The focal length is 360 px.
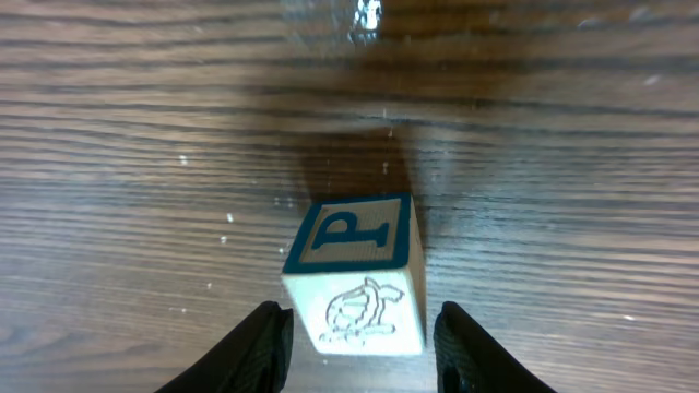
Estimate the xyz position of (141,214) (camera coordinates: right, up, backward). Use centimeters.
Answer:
(-7.1, -0.6, -12.0)

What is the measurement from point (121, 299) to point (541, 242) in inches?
6.50

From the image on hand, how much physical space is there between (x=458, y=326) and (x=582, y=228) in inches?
1.86

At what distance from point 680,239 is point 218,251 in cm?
13.7

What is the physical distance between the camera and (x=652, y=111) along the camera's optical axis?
76mm

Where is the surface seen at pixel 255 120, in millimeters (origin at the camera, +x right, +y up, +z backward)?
(-25, 20, -93)

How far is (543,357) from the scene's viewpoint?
128mm

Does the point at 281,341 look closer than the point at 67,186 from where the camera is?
Yes

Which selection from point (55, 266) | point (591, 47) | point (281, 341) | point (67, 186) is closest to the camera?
point (591, 47)

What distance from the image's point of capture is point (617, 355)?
0.397 ft

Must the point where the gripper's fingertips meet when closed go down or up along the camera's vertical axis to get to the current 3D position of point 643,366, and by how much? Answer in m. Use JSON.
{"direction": "down", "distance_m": 0.025}

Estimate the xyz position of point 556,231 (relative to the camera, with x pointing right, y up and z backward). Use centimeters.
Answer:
(5.7, -1.0, -9.7)

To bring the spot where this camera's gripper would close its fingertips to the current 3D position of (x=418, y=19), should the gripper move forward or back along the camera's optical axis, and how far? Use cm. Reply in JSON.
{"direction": "back", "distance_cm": 2.2}

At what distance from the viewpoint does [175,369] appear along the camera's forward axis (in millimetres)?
181

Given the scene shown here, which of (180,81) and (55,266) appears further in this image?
(55,266)

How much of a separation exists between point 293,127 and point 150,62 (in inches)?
1.54

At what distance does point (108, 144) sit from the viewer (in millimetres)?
105

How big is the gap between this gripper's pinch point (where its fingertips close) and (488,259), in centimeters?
4.6

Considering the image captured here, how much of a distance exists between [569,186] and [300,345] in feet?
0.387

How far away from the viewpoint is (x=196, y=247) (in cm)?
12.5

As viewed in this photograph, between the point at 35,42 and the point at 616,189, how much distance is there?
152mm

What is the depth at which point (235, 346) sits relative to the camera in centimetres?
6.8

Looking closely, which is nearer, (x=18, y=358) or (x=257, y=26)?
(x=257, y=26)

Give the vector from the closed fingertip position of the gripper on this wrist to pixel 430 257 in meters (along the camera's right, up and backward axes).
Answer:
(0.026, 0.015, -0.015)

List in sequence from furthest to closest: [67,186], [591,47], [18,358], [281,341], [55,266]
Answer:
[18,358], [55,266], [67,186], [281,341], [591,47]

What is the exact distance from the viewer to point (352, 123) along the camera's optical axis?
89 millimetres

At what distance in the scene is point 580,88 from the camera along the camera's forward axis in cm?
7.6
